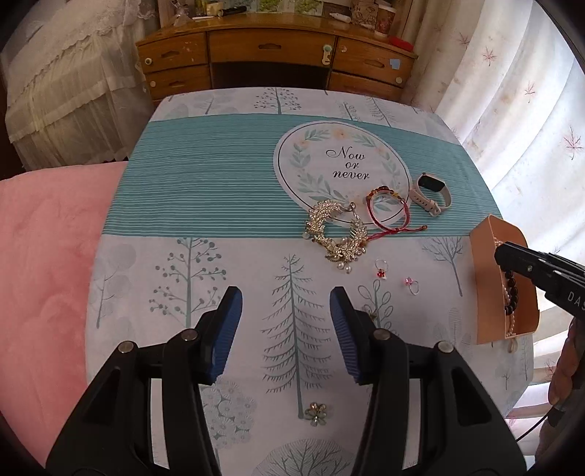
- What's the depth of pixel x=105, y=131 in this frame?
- 82 cm
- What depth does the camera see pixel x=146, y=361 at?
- 6 cm
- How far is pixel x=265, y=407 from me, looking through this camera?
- 15 cm
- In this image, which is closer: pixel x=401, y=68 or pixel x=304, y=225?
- Pixel x=304, y=225
